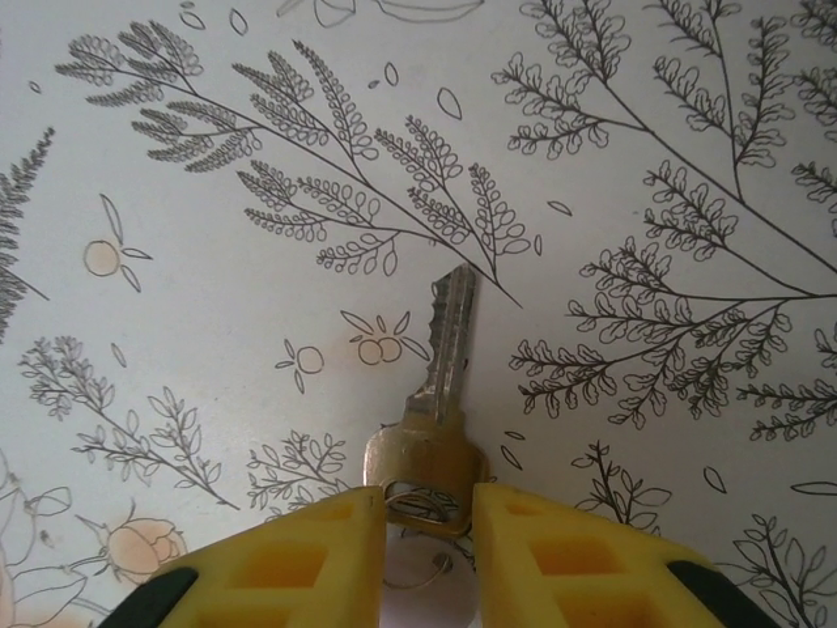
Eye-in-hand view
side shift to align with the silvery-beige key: Left: 1 millimetre.
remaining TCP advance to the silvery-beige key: 10 millimetres.
